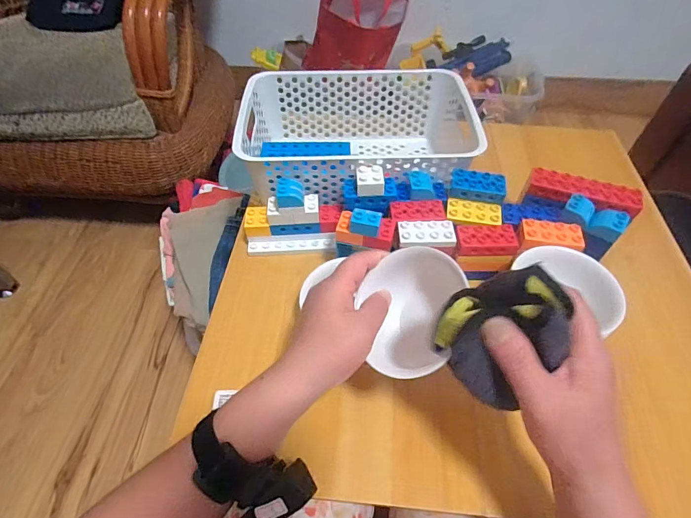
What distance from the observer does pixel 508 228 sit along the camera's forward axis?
0.452 meters

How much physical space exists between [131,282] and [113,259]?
0.371 feet

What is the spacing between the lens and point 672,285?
48.1 cm

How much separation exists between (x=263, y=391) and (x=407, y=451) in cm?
16.2

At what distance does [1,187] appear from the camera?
101.7 centimetres

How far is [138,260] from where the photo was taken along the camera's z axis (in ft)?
3.679

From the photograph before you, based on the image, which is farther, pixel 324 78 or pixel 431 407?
pixel 324 78

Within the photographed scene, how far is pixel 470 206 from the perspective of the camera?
0.473 meters

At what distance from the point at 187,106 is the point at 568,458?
1.074 meters

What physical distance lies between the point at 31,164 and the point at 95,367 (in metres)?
0.521

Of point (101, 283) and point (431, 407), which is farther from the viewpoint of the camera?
point (101, 283)

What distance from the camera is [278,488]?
30.8 cm

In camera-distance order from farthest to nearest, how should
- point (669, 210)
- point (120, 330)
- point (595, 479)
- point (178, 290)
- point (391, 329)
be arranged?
point (120, 330) > point (669, 210) > point (178, 290) > point (391, 329) > point (595, 479)

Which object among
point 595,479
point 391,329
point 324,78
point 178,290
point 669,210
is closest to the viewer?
point 595,479

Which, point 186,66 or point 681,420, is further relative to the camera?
point 186,66

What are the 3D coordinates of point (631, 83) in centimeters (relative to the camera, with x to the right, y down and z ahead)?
(100.6, -61.8, 138.9)

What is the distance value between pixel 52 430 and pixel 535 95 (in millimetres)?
1595

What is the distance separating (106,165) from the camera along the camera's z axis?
3.107ft

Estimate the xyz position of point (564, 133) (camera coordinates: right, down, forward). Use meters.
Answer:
(0.382, -0.218, 0.686)

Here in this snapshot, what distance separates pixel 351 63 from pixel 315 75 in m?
0.664

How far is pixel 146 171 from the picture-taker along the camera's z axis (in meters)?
0.936

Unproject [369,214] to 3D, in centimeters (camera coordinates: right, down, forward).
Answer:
(2.6, -4.8, 42.7)

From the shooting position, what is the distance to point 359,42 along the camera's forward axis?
1.138 m
